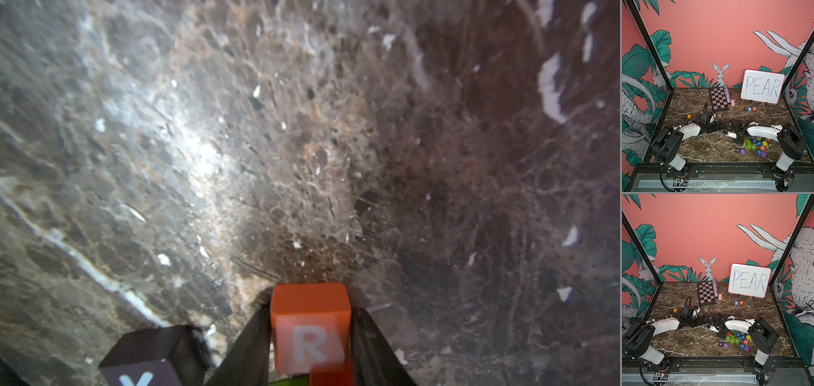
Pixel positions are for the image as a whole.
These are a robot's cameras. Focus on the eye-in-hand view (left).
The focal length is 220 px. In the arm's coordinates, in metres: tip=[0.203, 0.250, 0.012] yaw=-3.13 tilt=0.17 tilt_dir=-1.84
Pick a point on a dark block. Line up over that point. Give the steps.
Dark block: at (148, 354)
Going straight down, the gripper lands at: (308, 321)
Error right in the image ≈ -0.064 m
Error up in the image ≈ -0.004 m
Image right, in the arm's axes = (cos(yaw), sin(yaw)) = (cos(-3.13), sin(-3.13)) = (-1.000, -0.012)
Image up, in the arm's axes = (-sin(yaw), cos(yaw)) = (0.012, -1.000)
Move = error right · image right + error up · image up = -0.064 · (-1.000, -0.012) + (-0.004) · (0.012, -1.000) = (0.064, 0.005) m
New position = tip + move = (0.203, 0.250) + (0.064, 0.005) = (0.267, 0.255) m
Distance to move = √(0.064² + 0.005²) = 0.064 m
Lined up before moving (within 0.02 m)? 0.064 ≥ 0.02, so no
